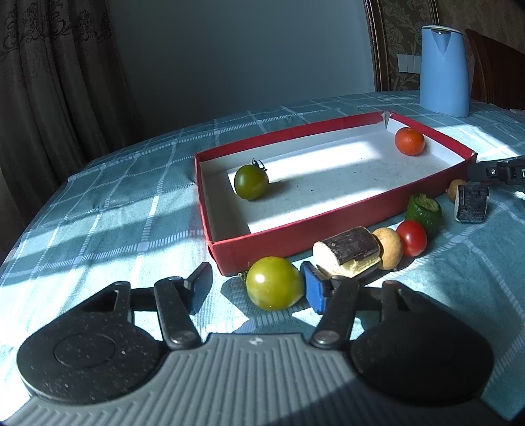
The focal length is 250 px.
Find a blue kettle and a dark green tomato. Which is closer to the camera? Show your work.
Blue kettle: pixel (445, 70), depth ~ 37.8 cm
Dark green tomato: pixel (251, 182), depth ~ 23.4 cm
Comparison: 23.4 < 37.8
Answer: dark green tomato
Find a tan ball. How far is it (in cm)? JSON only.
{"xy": [389, 247], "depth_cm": 14.2}
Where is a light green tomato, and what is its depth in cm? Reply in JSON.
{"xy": [275, 283], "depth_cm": 12.5}
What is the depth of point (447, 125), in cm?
36.1
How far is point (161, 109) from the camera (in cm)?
113.4
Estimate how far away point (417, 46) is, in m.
0.756
